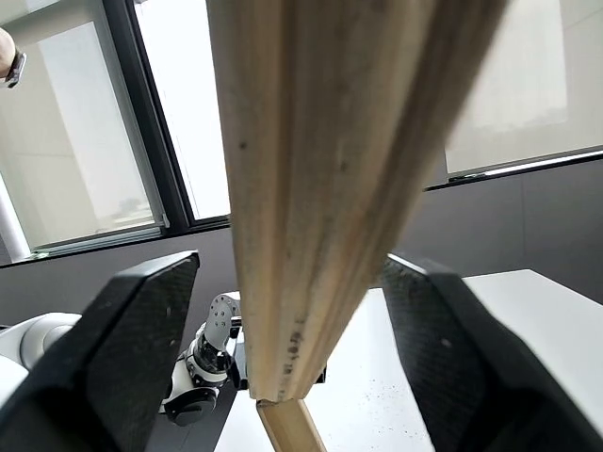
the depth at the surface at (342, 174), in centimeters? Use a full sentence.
Seen from the camera, the surface at (342, 174) lies at a depth of 5.8 cm.
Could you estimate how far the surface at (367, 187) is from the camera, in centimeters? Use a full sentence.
The z-distance from the camera to the surface at (367, 187) is 6.2 cm.
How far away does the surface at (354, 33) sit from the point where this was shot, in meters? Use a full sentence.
The distance from the camera to the surface at (354, 33) is 0.046 m.
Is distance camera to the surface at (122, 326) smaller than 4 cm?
no
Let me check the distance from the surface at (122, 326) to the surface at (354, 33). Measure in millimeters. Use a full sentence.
The distance from the surface at (122, 326) to the surface at (354, 33) is 71 mm.
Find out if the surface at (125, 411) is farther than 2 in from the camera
yes
